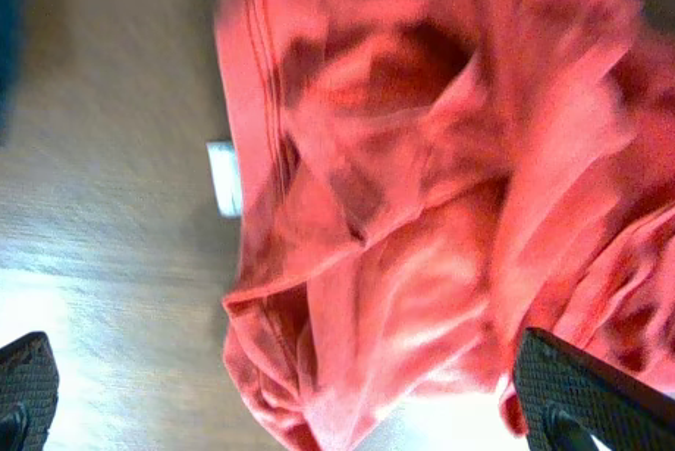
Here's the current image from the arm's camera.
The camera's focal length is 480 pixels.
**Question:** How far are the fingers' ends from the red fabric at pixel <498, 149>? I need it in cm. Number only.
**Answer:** 14.4

